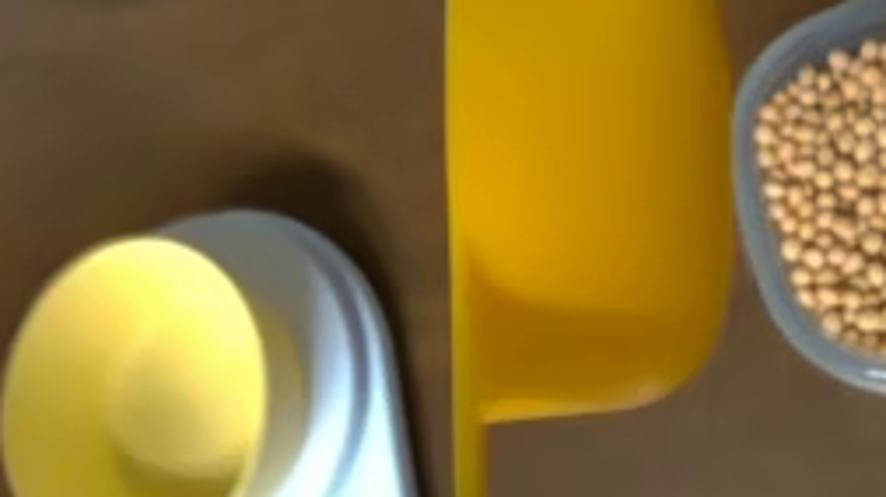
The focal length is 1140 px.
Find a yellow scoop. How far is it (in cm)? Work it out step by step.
Location: (590, 215)
Endpoints: (452, 255), (729, 249)
Size in the image = sqrt((729 - 452)^2 + (255 - 249)^2) = 277 px
Physical size: about 2.6 cm
Depth = focal length * physical size / size in the image = 1140 * 2.6 / 277 = 10.7 cm
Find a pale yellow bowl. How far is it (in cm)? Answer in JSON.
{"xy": [138, 379], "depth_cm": 45.8}
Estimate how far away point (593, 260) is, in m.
0.102
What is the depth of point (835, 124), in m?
0.340
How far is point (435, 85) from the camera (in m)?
0.475
